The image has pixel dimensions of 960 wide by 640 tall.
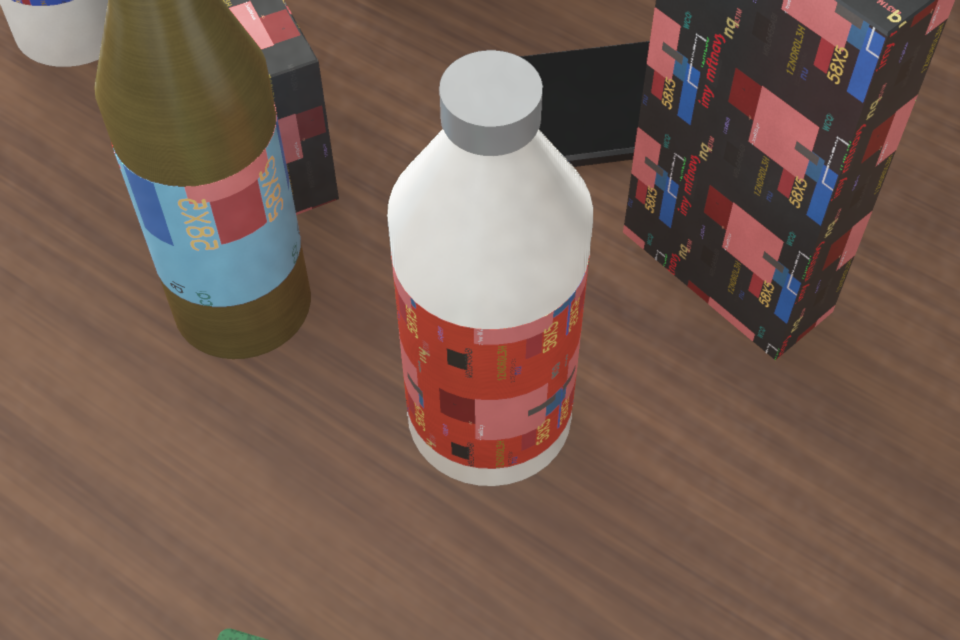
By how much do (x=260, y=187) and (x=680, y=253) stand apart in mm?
187

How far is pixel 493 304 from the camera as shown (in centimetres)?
42.2

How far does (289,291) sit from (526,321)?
0.479 ft

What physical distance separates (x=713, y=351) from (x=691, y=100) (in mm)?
117

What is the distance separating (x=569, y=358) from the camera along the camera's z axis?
0.479 meters

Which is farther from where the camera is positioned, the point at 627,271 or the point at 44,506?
the point at 627,271

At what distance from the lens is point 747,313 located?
1.823 ft

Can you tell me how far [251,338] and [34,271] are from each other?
113mm

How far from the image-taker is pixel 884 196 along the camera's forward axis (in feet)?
1.999

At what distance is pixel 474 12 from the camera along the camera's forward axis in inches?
26.61

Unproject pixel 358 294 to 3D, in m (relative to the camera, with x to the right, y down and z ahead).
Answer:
(-0.053, -0.011, 0.580)

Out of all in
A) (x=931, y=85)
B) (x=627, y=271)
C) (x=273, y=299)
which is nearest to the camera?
(x=273, y=299)

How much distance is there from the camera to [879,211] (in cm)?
60.5

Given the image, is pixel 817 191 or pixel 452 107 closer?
pixel 452 107

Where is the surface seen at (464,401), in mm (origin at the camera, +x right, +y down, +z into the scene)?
(-6, 29, 475)

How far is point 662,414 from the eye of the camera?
547 mm

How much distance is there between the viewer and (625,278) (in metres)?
0.585
